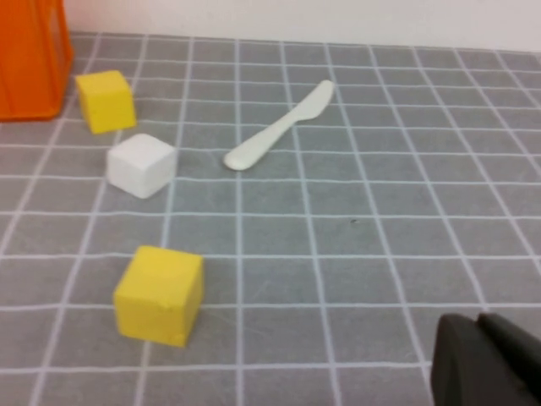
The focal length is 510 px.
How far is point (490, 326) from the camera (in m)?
0.106
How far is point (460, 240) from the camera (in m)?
0.340
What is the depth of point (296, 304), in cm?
29.0
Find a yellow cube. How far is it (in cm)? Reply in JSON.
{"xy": [158, 293], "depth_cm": 24.6}
